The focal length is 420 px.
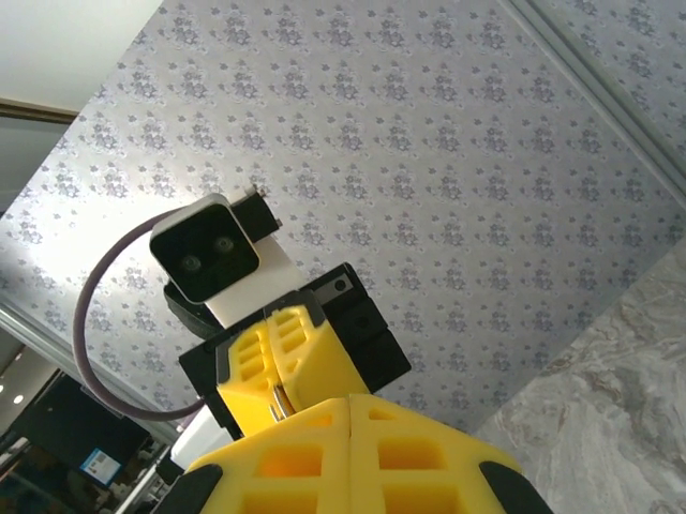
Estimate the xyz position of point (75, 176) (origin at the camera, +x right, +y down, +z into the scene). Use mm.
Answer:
(-486, -147, 749)

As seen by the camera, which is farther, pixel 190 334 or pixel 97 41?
pixel 97 41

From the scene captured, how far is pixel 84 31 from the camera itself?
215.5 centimetres

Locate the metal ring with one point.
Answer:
[279,405]

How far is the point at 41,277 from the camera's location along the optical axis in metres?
0.788

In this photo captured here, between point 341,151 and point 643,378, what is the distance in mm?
595

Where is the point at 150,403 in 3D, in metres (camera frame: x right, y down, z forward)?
(-0.395, 0.298, 0.848)

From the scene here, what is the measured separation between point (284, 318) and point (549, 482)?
61.7 centimetres

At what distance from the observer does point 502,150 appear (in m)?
0.756

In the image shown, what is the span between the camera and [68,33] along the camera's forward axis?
2099 millimetres

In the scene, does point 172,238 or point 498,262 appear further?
point 498,262

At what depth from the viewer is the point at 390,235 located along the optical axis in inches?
30.88

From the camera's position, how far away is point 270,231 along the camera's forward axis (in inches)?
8.70

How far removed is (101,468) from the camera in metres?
0.877

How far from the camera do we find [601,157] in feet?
2.497

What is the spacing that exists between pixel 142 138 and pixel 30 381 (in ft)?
16.636

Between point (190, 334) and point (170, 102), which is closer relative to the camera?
point (170, 102)

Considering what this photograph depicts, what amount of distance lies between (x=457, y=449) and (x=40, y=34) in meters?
2.672
